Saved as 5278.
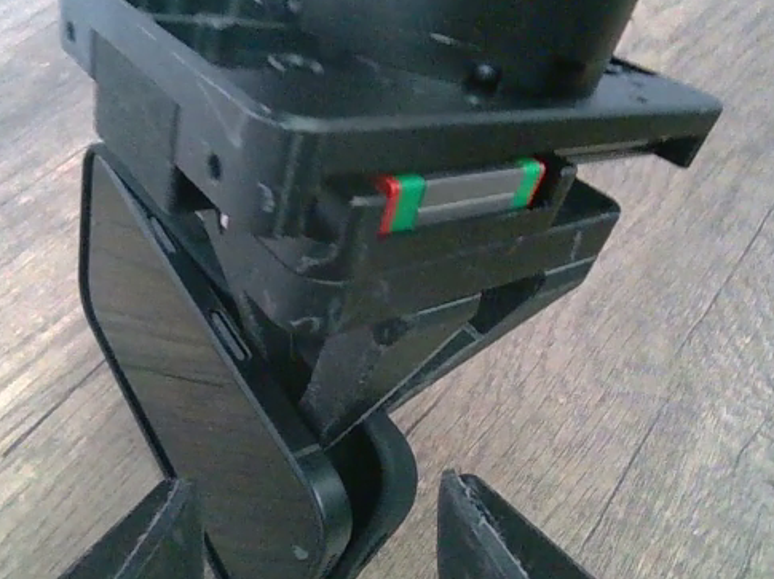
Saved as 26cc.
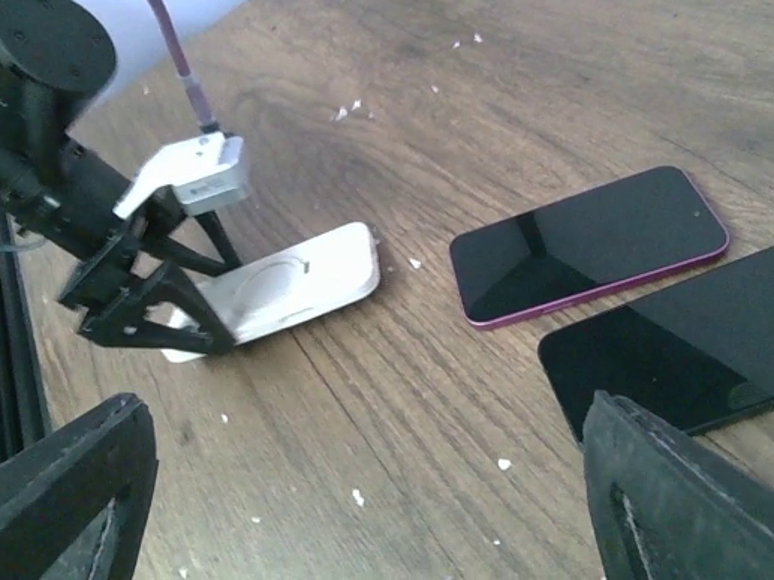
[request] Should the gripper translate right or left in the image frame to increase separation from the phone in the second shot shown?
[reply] left
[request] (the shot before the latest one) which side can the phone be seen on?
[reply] left
